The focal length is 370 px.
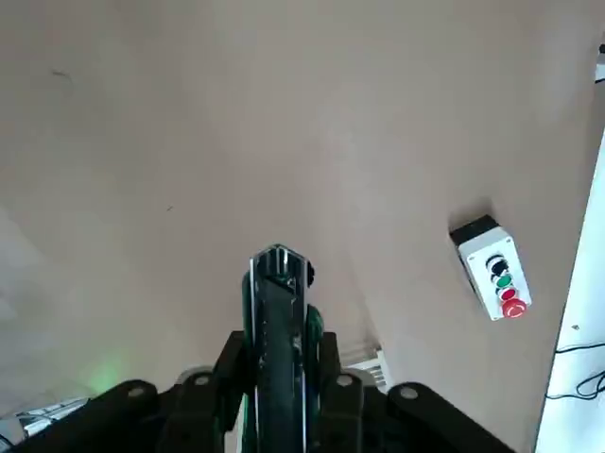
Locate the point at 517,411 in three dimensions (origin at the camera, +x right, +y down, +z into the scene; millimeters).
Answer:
(530, 448, 902)

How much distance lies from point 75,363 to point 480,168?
0.765 metres

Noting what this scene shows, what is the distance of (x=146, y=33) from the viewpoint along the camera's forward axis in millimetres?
406

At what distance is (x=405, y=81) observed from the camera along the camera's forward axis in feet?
1.505

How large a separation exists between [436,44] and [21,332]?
769mm

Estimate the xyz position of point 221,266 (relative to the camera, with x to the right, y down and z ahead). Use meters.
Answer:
(-0.131, 0.055, 0.582)

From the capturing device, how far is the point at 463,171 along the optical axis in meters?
0.533

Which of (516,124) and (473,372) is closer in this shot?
(516,124)

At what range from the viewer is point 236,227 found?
0.548 m

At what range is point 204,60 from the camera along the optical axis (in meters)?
0.426

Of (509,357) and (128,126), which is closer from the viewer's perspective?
(128,126)

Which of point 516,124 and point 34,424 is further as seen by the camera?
point 34,424

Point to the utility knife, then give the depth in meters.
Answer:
(276,329), 0.135 meters

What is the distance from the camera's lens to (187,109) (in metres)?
0.453

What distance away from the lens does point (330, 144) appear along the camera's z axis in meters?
0.494

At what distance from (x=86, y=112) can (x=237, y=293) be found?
0.340 m

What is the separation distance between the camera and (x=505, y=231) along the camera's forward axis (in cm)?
54.3

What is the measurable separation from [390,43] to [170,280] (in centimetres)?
46.5
